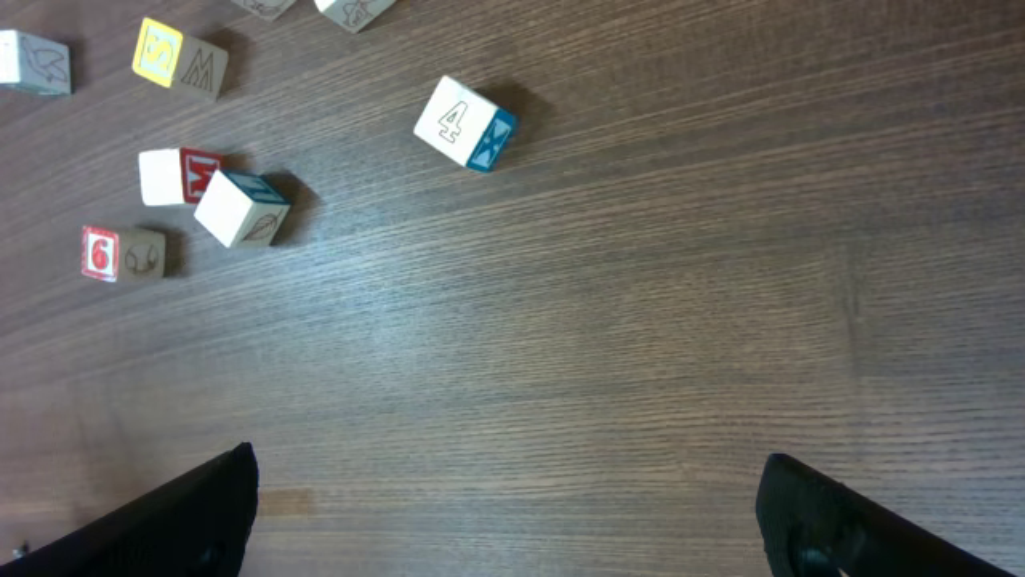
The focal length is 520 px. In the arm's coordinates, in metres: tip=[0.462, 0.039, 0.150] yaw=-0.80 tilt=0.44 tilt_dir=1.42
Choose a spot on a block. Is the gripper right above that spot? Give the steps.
Block: at (465, 125)
Where the gripper would land: (601, 333)
Error right in the picture ≈ -0.057 m
Error up in the picture ≈ 0.095 m
Picture right, in the arm's axes = (cos(yaw), sin(yaw)) = (cos(-0.80), sin(-0.80)) = (0.697, -0.717)
Picture up, in the arm's axes = (-sin(yaw), cos(yaw)) = (0.717, 0.697)
Move = error right · picture right + error up · picture up = -0.057 · (0.697, -0.717) + 0.095 · (0.717, 0.697) = (0.028, 0.107) m
New position = tip + move = (0.462, 0.039) + (0.028, 0.107) = (0.490, 0.146) m
Distance to move = √(0.028² + 0.107²) = 0.111 m
Lined up (within 0.02 m)? 0.111 ≥ 0.02, so no
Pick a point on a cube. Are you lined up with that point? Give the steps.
Cube: at (180, 61)
Where the gripper would land: (601, 333)
Error right in the picture ≈ -0.222 m
Error up in the picture ≈ 0.140 m
Picture right, in the arm's axes = (cos(yaw), sin(yaw)) = (cos(-0.80), sin(-0.80)) = (0.697, -0.717)
Picture up, in the arm's axes = (-sin(yaw), cos(yaw)) = (0.717, 0.697)
Move = error right · picture right + error up · picture up = -0.222 · (0.697, -0.717) + 0.140 · (0.717, 0.697) = (-0.054, 0.257) m
New position = tip + move = (0.462, 0.039) + (-0.054, 0.257) = (0.408, 0.296) m
Distance to move = √((-0.054)² + 0.257²) = 0.263 m
Lined up (within 0.02 m)? 0.263 ≥ 0.02, so no
